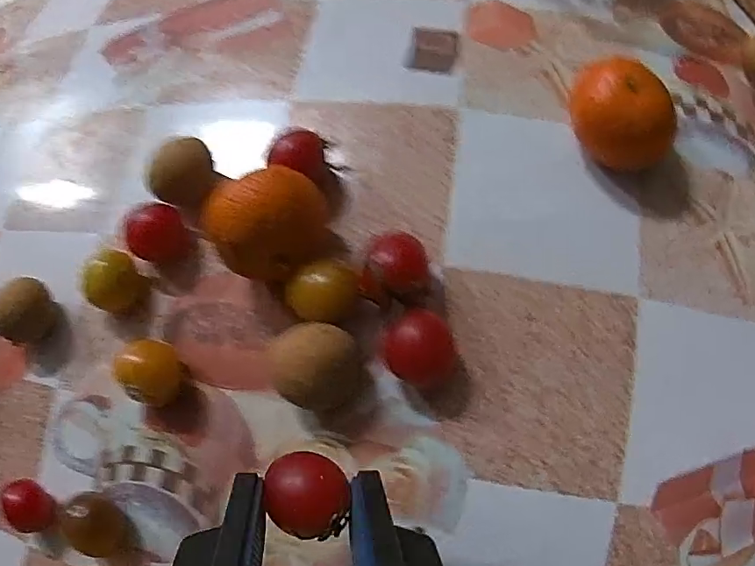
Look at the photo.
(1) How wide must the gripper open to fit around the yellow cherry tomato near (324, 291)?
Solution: 2 centimeters
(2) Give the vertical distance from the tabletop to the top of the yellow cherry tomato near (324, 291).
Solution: 2 centimeters
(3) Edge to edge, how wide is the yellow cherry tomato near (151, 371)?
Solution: 2 centimeters
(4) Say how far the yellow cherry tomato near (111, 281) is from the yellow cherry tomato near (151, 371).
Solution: 4 centimeters
